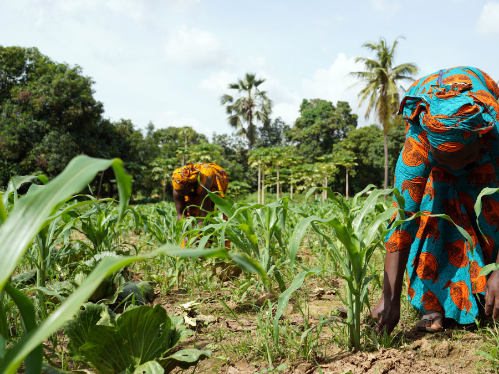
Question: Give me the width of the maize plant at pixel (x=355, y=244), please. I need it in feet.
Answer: 1.8

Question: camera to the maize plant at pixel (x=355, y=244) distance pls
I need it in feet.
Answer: 4.9

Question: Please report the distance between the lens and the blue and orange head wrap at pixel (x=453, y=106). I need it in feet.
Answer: 4.8

